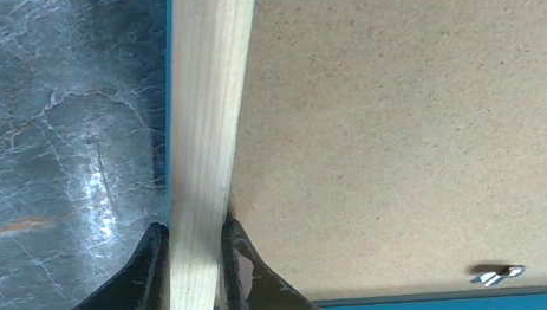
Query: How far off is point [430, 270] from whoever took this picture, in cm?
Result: ~19.8 centimeters
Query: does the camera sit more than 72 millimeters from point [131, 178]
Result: Yes
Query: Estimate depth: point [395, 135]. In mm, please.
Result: ~146 millimeters
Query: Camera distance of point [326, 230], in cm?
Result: ~17.1 centimeters
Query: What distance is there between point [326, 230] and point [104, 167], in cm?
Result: ~7.5 centimeters
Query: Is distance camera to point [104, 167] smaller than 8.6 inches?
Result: Yes
